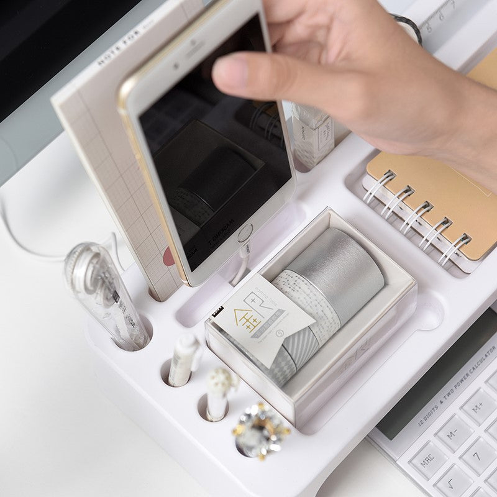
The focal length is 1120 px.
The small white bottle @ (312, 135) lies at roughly 679 millimeters from the camera.
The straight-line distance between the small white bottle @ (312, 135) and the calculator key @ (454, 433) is 201 millimeters.
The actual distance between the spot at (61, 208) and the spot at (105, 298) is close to 188 millimeters.
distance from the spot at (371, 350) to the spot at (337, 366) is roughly 34 millimeters
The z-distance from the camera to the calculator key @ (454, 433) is 678 millimeters.
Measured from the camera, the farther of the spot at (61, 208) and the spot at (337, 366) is the spot at (61, 208).
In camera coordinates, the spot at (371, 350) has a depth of 655 millimeters.
